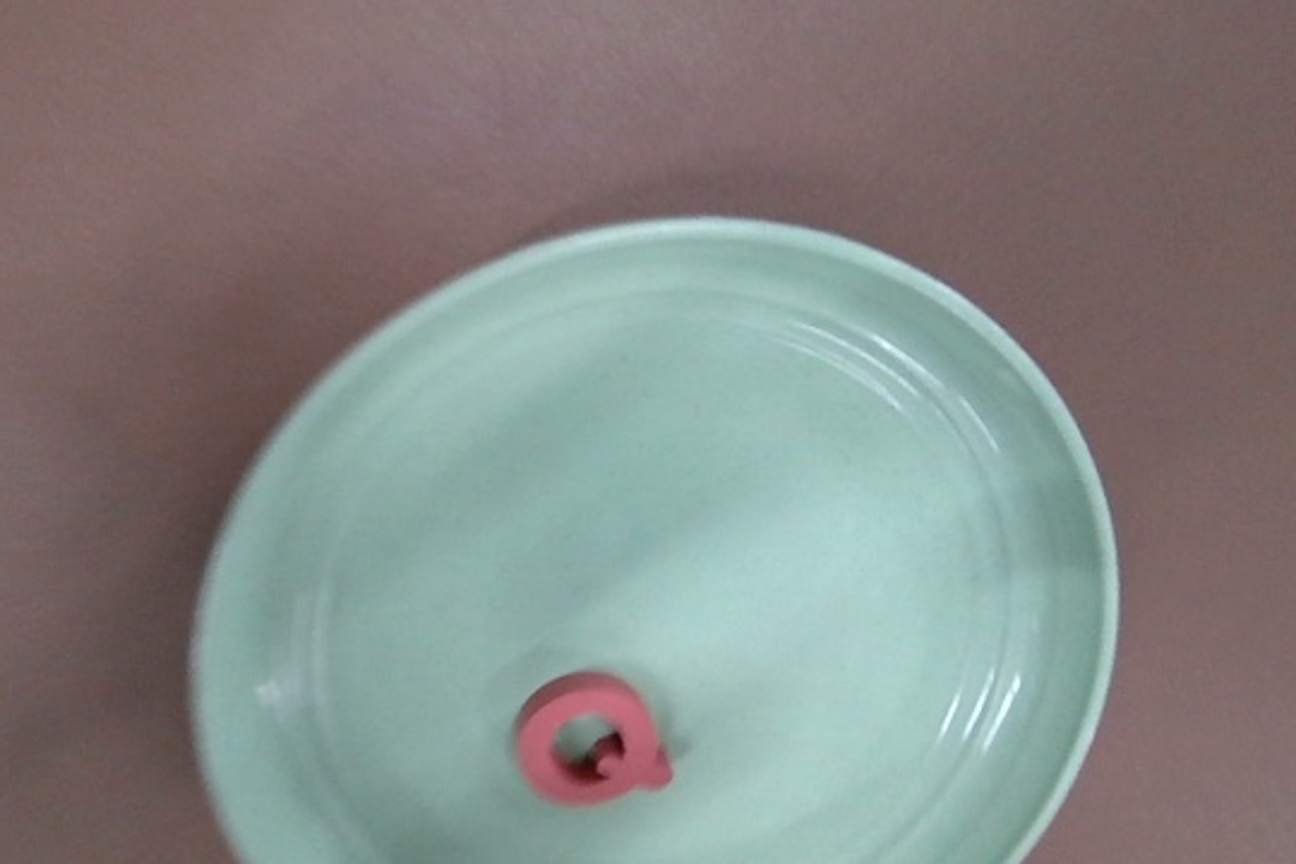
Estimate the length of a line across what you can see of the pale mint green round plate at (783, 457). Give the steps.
Physical size: about 19.4 cm
Edge pixels: (240, 861), (1067, 413)
Apparent size = sqrt((1067 - 240)^2 + (861 - 413)^2) = 941 px
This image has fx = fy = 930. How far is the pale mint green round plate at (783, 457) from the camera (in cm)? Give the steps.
Distance from the camera = focal length * physical size / apparent size = 930 * 19.4 / 941 = 19.2 cm
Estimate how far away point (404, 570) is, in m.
0.202
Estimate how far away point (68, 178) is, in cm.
17.0
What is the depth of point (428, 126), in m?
0.175
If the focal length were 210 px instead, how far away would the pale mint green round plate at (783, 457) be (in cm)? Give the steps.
Distance from the camera = focal length * physical size / apparent size = 210 * 19.4 / 941 = 4.3 cm
